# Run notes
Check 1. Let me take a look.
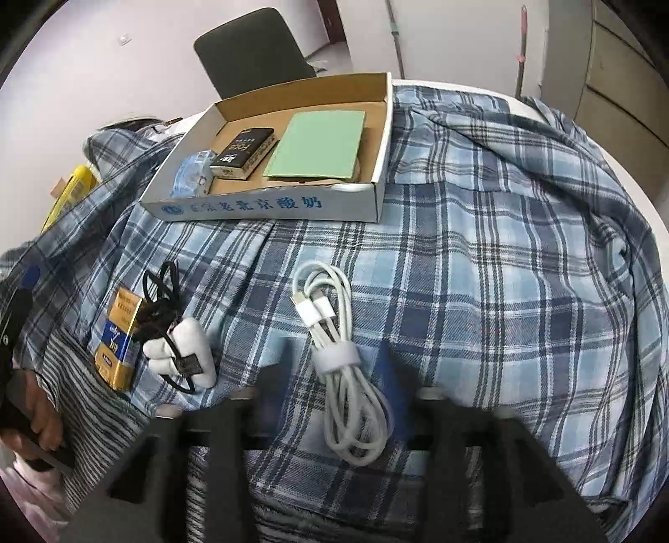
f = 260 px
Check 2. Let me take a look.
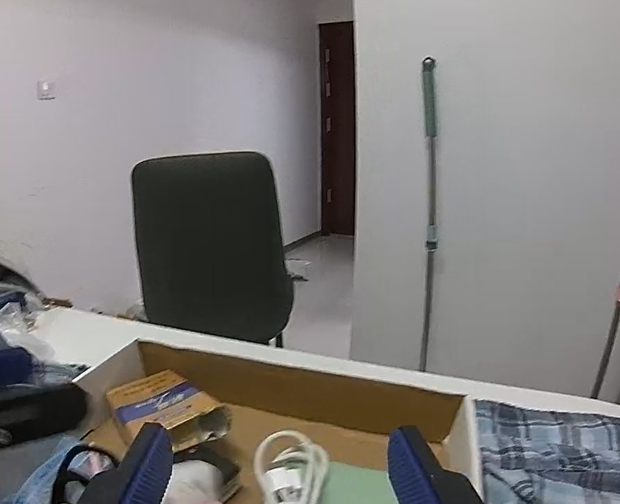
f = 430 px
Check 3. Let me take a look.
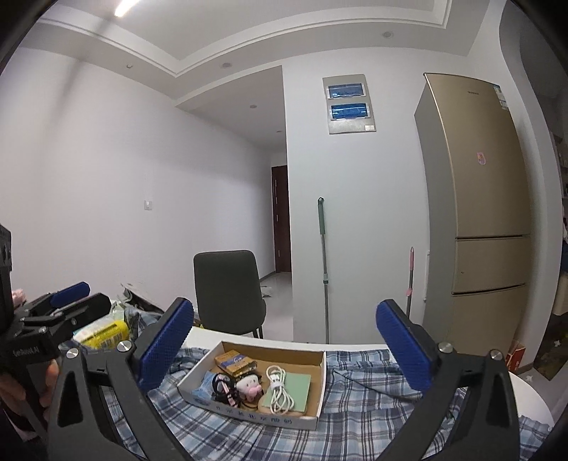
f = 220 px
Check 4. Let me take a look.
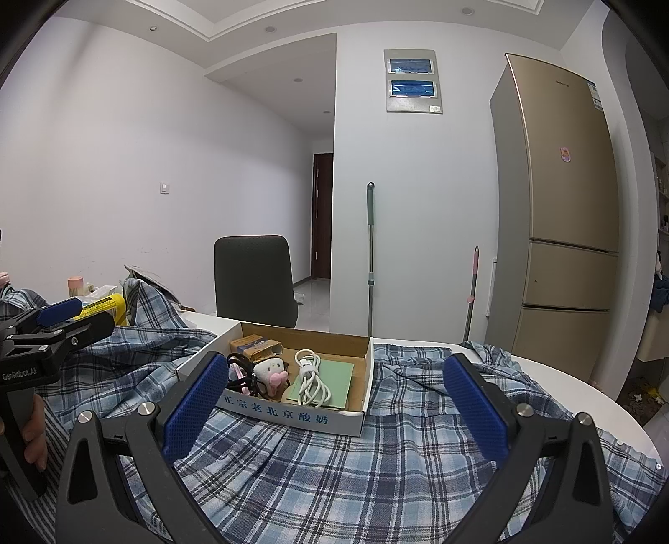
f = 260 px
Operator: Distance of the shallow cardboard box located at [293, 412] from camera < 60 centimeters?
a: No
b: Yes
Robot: b
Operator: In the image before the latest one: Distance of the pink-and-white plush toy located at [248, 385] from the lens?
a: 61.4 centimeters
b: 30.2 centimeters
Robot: b
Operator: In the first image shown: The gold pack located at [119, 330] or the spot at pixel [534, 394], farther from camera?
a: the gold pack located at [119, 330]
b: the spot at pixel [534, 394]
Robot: a
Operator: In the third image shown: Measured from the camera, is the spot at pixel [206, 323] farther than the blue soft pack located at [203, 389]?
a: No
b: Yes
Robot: b
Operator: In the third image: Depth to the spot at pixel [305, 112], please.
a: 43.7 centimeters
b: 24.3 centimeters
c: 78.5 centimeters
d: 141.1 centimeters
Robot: d
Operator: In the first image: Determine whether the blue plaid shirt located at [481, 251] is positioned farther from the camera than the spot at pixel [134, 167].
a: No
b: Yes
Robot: a
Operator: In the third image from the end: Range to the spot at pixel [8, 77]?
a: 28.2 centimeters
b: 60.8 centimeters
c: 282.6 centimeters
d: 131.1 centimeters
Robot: d
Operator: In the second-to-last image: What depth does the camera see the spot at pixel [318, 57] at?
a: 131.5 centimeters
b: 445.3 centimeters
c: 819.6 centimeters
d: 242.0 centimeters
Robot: a
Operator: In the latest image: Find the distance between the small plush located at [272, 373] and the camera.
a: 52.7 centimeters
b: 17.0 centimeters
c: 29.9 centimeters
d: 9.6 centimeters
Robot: c
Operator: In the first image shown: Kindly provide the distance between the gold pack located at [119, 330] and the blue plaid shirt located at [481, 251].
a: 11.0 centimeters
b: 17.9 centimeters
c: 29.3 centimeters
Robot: c
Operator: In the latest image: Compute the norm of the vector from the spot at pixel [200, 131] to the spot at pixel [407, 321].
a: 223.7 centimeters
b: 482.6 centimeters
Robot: a
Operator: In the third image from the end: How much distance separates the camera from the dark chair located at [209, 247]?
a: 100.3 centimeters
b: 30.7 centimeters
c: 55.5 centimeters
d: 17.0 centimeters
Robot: a
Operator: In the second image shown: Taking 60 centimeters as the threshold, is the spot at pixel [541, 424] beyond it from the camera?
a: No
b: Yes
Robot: a
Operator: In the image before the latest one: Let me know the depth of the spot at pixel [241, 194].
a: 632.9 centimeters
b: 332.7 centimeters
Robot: b
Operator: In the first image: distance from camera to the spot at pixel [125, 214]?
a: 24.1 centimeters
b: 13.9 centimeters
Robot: a
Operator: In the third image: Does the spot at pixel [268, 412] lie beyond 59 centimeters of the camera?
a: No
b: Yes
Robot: a
